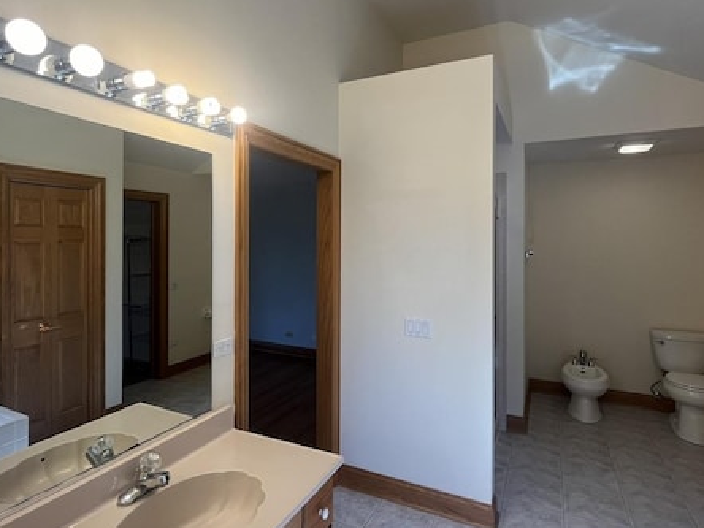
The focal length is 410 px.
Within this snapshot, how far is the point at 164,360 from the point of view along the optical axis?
152 cm

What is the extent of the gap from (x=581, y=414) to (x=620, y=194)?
6.56 ft

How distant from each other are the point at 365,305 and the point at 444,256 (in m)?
0.59

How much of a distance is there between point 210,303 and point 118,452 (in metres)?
0.59

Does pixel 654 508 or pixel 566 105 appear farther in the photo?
pixel 566 105

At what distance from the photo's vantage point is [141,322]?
1.45 m

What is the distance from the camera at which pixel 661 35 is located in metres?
2.43

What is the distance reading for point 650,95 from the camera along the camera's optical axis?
291cm

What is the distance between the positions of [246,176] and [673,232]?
3.77m

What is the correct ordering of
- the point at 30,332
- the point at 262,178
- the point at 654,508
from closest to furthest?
the point at 30,332, the point at 654,508, the point at 262,178

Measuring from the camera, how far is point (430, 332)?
2.36m

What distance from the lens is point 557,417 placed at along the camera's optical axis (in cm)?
364

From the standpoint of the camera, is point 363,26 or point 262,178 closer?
point 363,26

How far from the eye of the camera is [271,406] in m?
3.90

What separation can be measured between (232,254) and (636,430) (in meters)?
3.55

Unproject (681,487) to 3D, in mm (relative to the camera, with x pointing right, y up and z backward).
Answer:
(2047, -1384, -2663)

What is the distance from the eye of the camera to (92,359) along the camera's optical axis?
1.27 meters

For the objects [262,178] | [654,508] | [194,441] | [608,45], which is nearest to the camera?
[194,441]

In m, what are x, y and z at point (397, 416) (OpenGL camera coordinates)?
(0.26, -0.90, -2.48)

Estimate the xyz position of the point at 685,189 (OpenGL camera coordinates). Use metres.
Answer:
(2.88, 0.66, -3.55)

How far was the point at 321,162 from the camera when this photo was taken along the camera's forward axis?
2.33m
